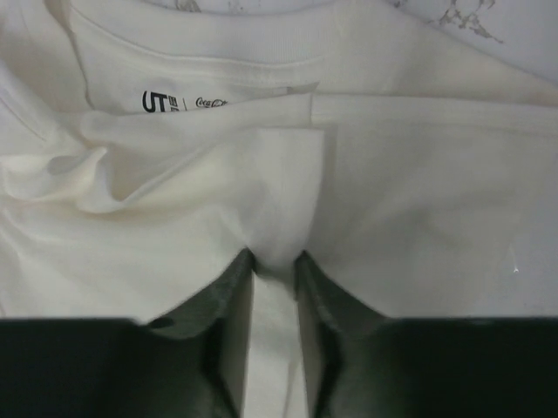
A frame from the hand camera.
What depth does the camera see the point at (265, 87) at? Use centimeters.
14.7
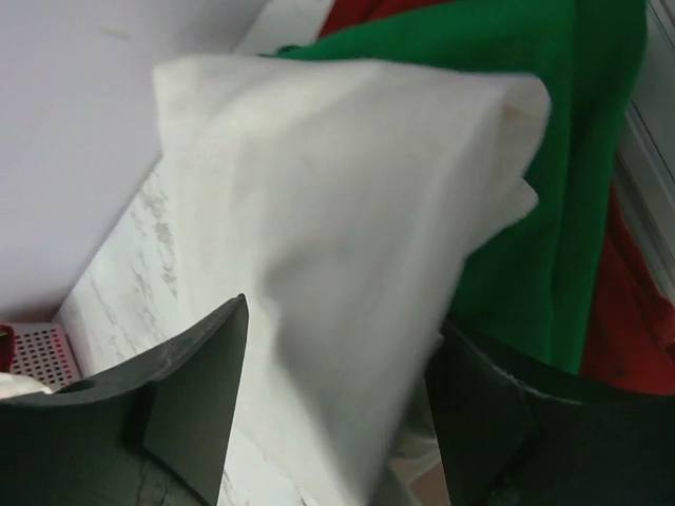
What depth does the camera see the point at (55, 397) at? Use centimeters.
6.8
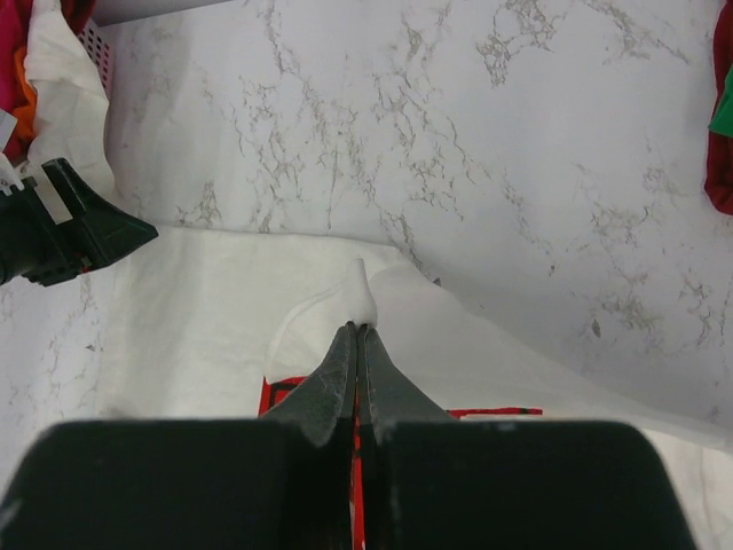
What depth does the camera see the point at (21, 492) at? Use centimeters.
3.1
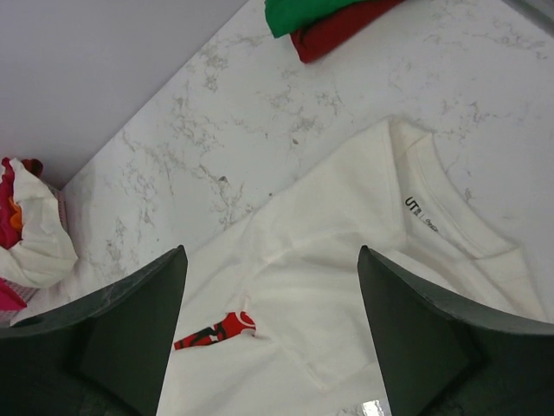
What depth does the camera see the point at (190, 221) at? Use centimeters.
54.3
